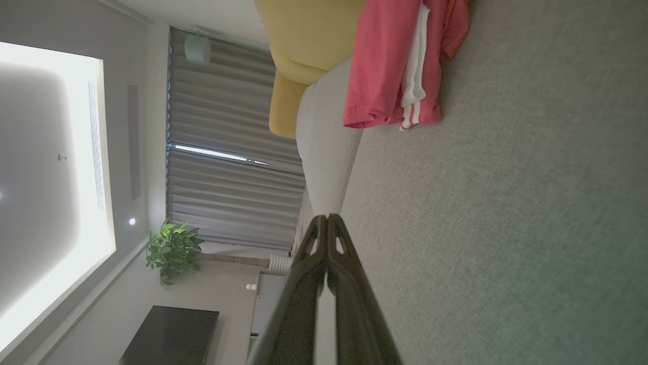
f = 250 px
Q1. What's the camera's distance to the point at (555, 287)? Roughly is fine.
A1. 4 in

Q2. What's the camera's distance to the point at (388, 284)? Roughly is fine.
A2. 9 in

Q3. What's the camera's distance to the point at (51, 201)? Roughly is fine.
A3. 89 in

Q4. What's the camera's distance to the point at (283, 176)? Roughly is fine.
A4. 152 in

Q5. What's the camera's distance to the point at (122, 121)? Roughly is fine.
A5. 113 in

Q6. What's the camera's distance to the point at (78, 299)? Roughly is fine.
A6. 101 in

